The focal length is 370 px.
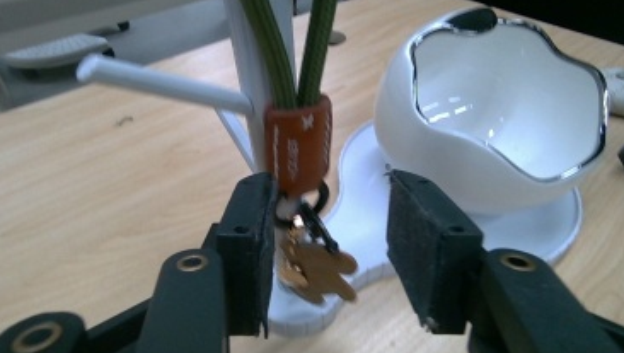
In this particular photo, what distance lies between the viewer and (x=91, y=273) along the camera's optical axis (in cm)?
22.9

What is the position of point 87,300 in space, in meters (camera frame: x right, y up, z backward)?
(-0.136, -0.076, -0.215)

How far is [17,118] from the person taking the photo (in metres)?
0.36

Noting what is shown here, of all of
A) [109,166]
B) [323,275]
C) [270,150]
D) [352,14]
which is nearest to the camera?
[270,150]

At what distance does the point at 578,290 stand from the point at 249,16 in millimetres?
244

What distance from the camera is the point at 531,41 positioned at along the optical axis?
25.5 cm

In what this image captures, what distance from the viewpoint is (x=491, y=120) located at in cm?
28.3

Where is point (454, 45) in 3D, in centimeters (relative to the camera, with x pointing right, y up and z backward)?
(9.7, 9.0, -25.9)

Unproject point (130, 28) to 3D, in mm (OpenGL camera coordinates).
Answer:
(-1009, 823, -2003)

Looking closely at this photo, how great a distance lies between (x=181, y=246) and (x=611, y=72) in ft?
1.34

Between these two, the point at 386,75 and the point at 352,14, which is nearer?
the point at 386,75

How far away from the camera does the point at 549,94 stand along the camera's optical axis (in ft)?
0.84

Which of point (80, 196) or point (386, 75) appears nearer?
point (386, 75)

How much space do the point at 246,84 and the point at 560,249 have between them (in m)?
0.22

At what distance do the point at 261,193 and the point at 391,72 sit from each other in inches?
6.47

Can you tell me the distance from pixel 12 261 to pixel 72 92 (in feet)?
0.74

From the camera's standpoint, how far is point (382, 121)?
0.768 feet

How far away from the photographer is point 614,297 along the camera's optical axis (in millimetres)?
225

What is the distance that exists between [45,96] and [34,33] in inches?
18.27

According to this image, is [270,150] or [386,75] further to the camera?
[386,75]

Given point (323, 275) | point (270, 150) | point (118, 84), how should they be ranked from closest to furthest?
point (118, 84) < point (270, 150) < point (323, 275)

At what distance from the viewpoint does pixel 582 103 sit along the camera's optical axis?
0.780 feet

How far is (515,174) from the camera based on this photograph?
0.625ft
